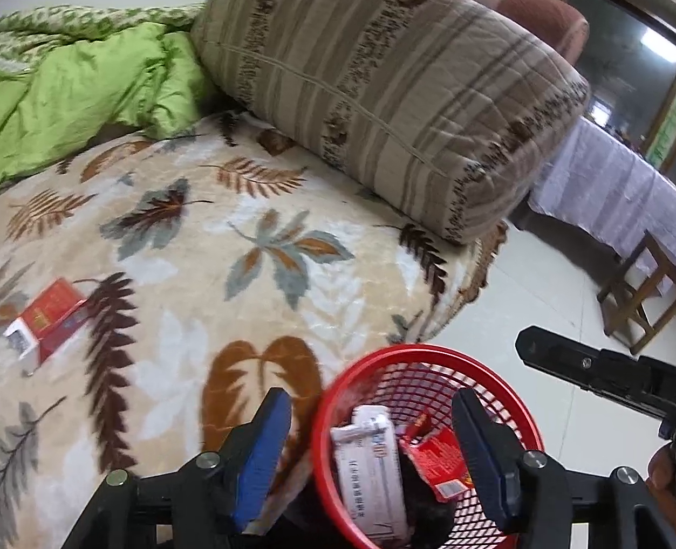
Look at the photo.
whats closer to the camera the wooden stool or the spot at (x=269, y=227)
the spot at (x=269, y=227)
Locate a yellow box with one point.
no yellow box in this image
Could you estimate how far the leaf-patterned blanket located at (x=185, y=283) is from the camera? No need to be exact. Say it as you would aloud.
thirty centimetres
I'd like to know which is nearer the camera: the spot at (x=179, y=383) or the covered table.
the spot at (x=179, y=383)
